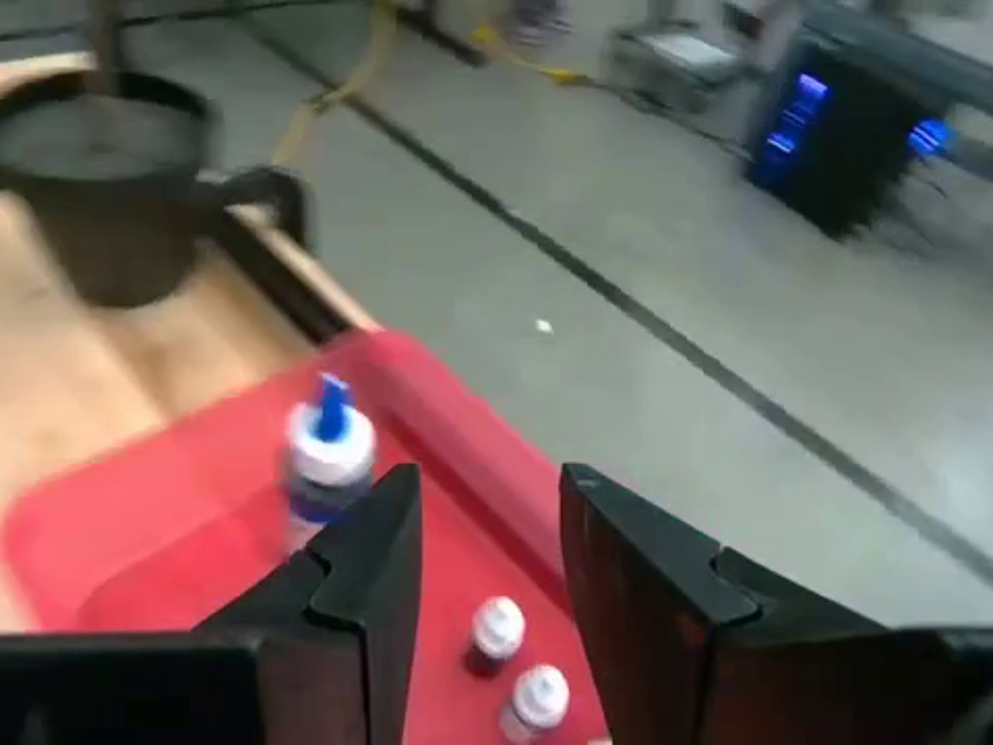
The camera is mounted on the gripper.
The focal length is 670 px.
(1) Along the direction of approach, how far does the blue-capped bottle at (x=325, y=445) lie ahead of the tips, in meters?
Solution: 0.115 m
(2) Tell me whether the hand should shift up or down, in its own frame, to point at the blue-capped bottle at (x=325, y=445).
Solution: Down
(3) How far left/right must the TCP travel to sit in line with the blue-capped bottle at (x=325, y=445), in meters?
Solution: Left by 0.048 m
